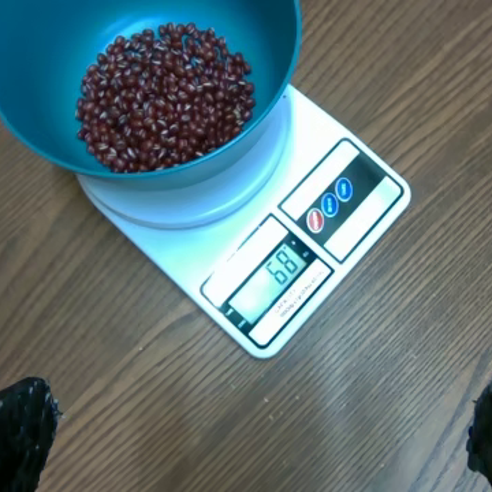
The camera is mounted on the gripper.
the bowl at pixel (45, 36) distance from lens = 10.4 in.
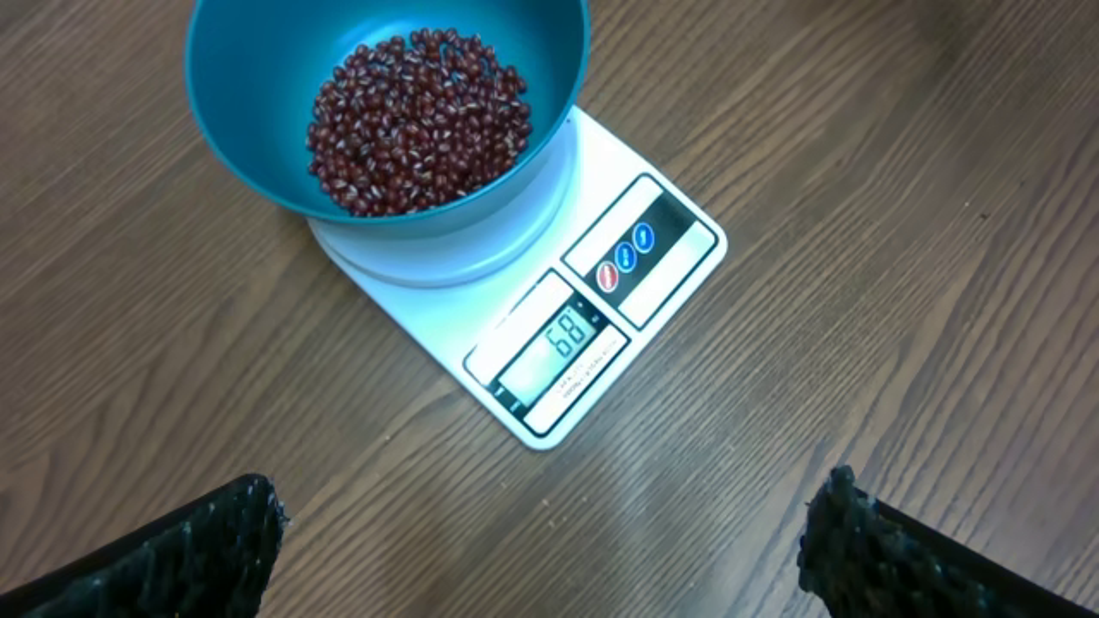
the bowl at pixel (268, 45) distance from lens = 10.4 in.
